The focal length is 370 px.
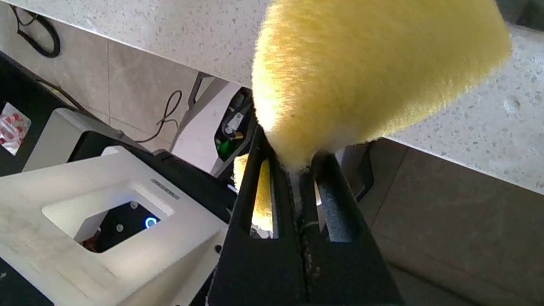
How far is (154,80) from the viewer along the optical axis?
1462 millimetres

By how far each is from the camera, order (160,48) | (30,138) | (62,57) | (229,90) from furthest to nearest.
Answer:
(62,57)
(229,90)
(30,138)
(160,48)

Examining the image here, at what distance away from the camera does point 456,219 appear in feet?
3.978

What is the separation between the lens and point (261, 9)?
295 millimetres

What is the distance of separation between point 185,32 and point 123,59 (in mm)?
1290

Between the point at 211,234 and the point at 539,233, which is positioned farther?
the point at 539,233

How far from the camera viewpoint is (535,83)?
0.251 metres

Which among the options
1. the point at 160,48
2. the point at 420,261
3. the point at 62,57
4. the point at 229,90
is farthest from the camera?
the point at 62,57

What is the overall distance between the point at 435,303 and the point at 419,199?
36.2 cm

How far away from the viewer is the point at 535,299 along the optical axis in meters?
1.217

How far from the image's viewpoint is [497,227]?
3.866 feet

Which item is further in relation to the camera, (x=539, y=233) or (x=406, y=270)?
(x=406, y=270)

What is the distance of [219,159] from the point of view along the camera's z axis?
1.173 metres

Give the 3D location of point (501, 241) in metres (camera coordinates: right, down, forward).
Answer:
(0.710, 0.274, 1.188)

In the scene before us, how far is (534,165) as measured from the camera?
271mm

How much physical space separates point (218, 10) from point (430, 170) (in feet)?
3.426

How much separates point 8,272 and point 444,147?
1.010ft

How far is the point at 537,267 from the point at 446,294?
28.8 cm

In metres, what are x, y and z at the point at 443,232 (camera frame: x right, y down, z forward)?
(0.557, 0.259, 1.241)

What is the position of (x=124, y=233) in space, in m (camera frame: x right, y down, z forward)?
(-0.193, 0.104, 0.472)

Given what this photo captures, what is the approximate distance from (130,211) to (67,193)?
159 millimetres

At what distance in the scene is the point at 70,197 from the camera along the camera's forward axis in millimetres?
310

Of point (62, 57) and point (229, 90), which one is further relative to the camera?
point (62, 57)
